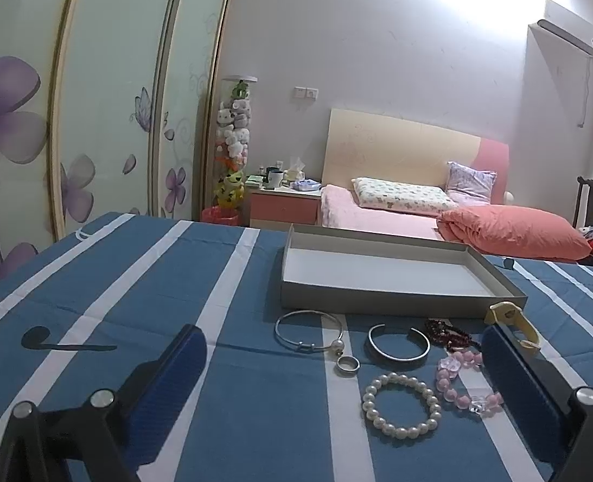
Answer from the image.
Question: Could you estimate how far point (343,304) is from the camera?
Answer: Roughly 37.1 centimeters

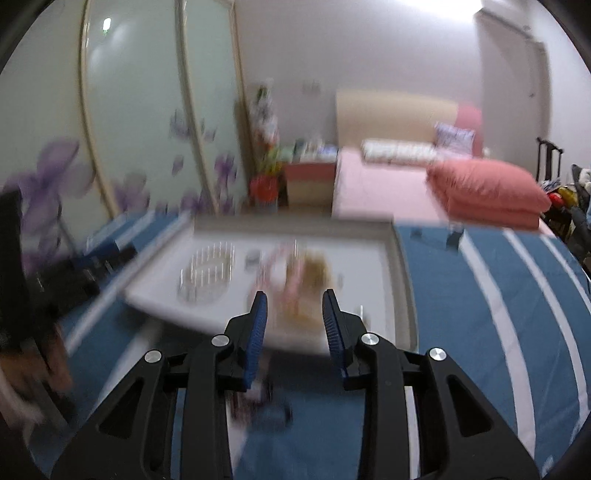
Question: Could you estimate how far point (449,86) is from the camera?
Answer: Roughly 139.5 centimeters

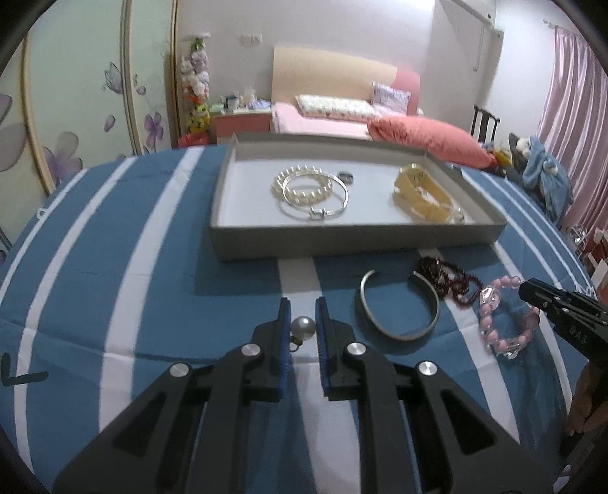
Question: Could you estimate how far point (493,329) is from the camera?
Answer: Roughly 14.1 centimeters

